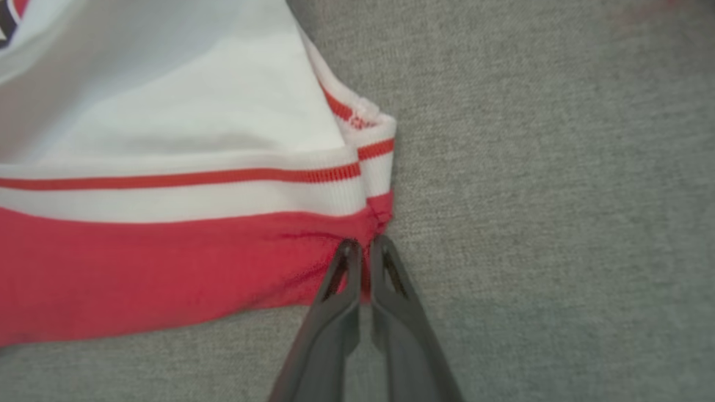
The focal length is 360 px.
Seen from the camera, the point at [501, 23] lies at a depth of 0.11 meters.
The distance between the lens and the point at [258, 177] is 0.10 meters.
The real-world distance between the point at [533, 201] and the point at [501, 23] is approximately 0.05 meters.
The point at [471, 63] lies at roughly 0.11 meters from the camera.
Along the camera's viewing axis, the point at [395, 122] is 0.10 meters out.
